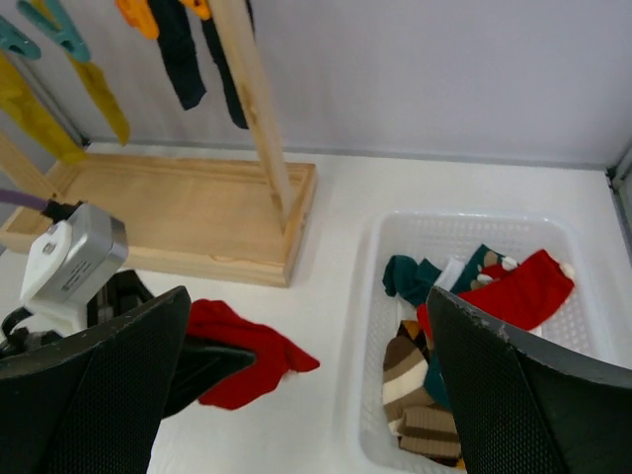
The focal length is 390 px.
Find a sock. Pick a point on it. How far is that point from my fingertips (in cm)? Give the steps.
Where the fingertips would meet: pixel (306, 292), depth ≈ 14.9 cm
Sock: pixel (527, 296), depth ≈ 51.9 cm
Ahead = object depth - fingertip depth = 51.9 - 14.9 = 37.0 cm
Right of the fingertips ≈ 29.0 cm
Down from the fingertips ≈ 5.6 cm
Distance = sqrt(ahead^2 + right^2 + down^2) = sqrt(37.0^2 + 29.0^2 + 5.6^2) = 47.3 cm
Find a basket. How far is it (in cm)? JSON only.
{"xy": [433, 236], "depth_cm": 57.3}
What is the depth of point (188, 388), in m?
0.28
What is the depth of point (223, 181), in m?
0.79
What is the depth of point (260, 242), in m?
0.68
